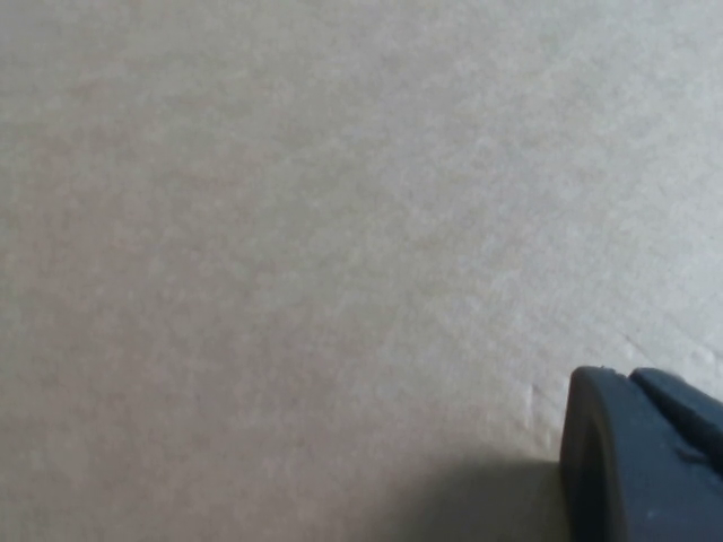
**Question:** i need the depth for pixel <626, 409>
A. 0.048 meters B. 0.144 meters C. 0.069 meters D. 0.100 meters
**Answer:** D.

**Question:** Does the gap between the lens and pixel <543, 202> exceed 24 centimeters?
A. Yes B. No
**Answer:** B.

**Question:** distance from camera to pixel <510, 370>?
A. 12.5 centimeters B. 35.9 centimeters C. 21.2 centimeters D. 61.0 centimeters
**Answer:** A.

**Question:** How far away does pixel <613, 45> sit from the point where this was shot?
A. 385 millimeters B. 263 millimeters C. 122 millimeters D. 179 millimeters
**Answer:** D.

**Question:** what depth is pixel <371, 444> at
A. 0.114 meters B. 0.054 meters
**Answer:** A.

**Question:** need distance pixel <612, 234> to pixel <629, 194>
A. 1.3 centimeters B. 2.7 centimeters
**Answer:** A.

